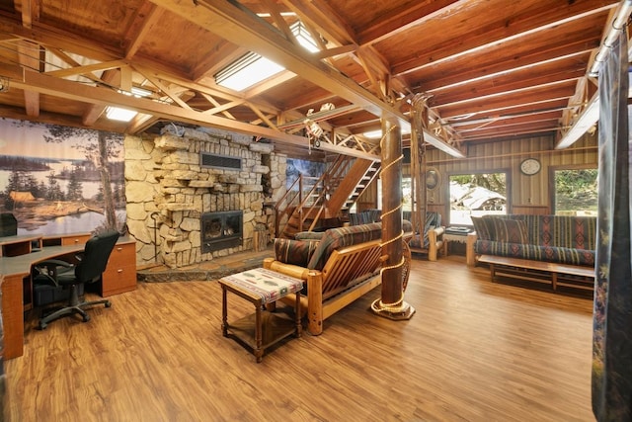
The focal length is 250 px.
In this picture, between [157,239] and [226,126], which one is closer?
[226,126]

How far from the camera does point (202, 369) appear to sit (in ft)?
7.11

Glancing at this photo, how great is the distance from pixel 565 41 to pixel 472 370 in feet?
10.3

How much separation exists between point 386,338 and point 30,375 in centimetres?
316

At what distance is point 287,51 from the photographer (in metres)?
1.54

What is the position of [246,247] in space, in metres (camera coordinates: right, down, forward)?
(-1.66, 0.87, 5.99)

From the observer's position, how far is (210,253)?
17.3 feet

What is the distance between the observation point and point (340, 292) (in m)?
3.18

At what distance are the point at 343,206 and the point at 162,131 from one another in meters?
5.11

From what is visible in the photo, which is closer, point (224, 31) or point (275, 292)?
point (224, 31)

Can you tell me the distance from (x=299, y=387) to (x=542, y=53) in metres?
3.86

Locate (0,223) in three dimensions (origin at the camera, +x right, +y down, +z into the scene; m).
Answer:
(-3.82, 0.16, 3.04)

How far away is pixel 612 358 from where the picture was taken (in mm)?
1304

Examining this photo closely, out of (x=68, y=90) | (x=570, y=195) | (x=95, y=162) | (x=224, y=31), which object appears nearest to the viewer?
(x=224, y=31)

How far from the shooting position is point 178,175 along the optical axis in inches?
183

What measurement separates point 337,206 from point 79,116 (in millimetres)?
5828

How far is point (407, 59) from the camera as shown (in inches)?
106

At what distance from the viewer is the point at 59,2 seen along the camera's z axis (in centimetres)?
189

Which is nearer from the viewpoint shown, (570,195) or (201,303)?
(201,303)

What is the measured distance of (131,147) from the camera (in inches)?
184

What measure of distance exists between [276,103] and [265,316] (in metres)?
3.21

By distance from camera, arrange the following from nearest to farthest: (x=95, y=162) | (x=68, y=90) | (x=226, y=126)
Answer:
(x=68, y=90)
(x=226, y=126)
(x=95, y=162)

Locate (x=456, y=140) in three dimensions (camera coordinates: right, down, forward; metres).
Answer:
(3.44, -1.71, 6.15)
